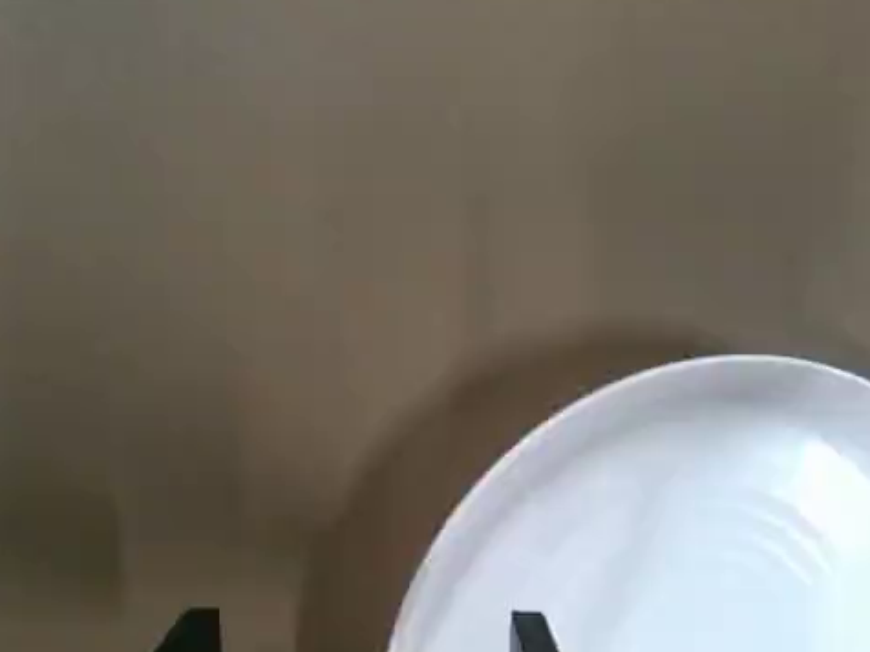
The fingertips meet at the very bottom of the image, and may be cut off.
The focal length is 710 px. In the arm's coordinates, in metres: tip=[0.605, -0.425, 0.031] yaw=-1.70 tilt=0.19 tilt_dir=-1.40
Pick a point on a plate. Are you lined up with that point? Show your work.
Plate: at (744, 536)
Spot straight below the gripper: (354, 591)
Gap right in the picture ~ 0.106 m
Gap up in the picture ~ 0.013 m
Picture right, in the arm's axes = (cos(yaw), sin(yaw)) = (cos(-1.70), sin(-1.70)) = (-0.129, -0.992)
Picture up, in the arm's axes = (-sin(yaw), cos(yaw)) = (0.992, -0.129)
Move = gap right * picture right + gap up * picture up = 0.106 * (-0.129, -0.992) + 0.013 * (0.992, -0.129) = (-0.001, -0.107) m
New position = tip + move = (0.605, -0.425) + (-0.001, -0.107) = (0.604, -0.532) m
Length of the move = sqrt((-0.001)**2 + (-0.107)**2) = 0.107 m
Lined up (within 0.02 m)? 0.107 >= 0.02, so no
